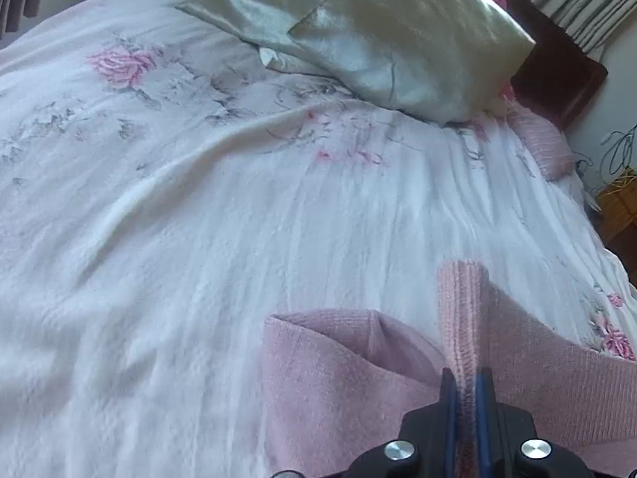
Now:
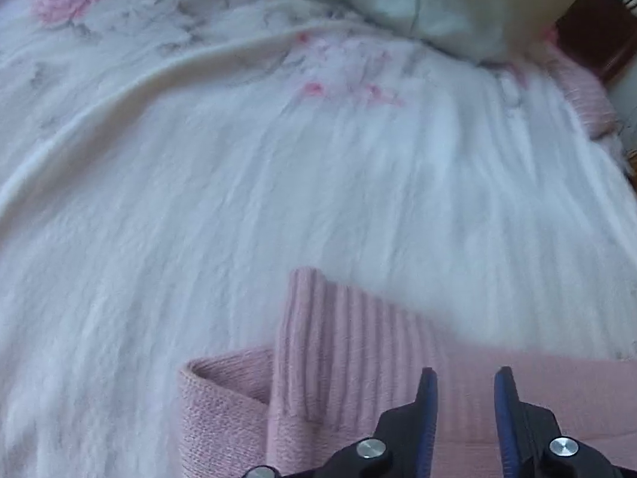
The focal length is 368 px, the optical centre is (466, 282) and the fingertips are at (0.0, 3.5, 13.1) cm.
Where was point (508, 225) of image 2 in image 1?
[467, 249]
